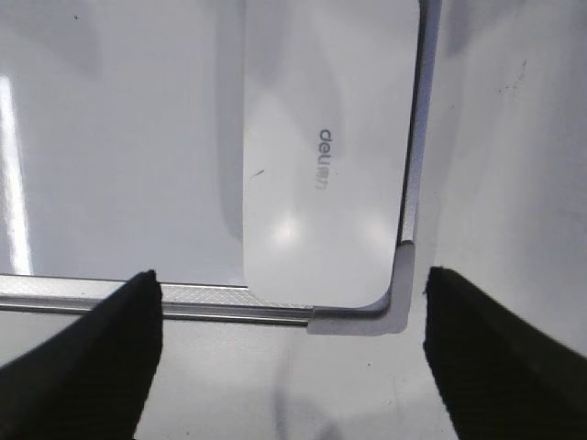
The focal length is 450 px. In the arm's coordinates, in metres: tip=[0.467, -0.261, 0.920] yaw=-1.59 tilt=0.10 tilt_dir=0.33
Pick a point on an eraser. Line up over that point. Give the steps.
Eraser: pixel (321, 156)
Going straight down, the gripper lands at: (293, 203)
Error right in the image ≈ 0.012 m
Error up in the image ≈ 0.021 m
Image right, in the arm's axes = (cos(yaw), sin(yaw)) = (cos(-1.59), sin(-1.59)) = (-0.019, -1.000)
Image up, in the arm's axes = (-sin(yaw), cos(yaw)) = (1.000, -0.019)
Move = error right · image right + error up · image up = 0.012 · (-0.019, -1.000) + 0.021 · (1.000, -0.019) = (0.021, -0.012) m
Target = tip + move = (0.467, -0.261) + (0.021, -0.012) = (0.488, -0.273) m
Length of the move = √(0.021² + (-0.012)²) = 0.024 m
Lined up before the move (within 0.02 m)? 0.024 ≥ 0.02, so no
